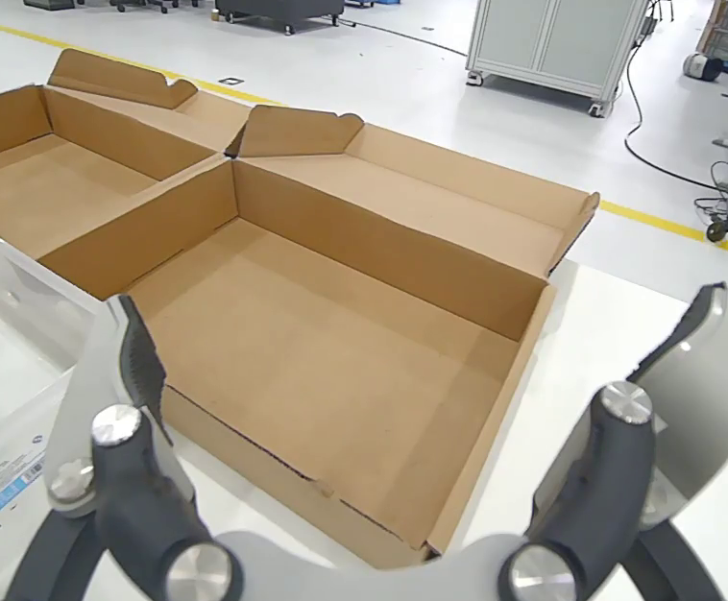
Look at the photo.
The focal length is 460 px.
### Which one is farther, camera-wise: the surface at (544, 44) or the surface at (313, 528)?
The surface at (544, 44) is the more distant one.

### How far is the surface at (162, 267) from where the picture was taken?
It's roughly 0.43 m from the lens.

### Let me know the depth of the surface at (160, 194).
Close to 0.40 m.

### camera to the surface at (430, 60) distance pls
Looks like 3.28 m.

### How far away from the viewer does the surface at (430, 87) sit?
Maybe 2.80 m.

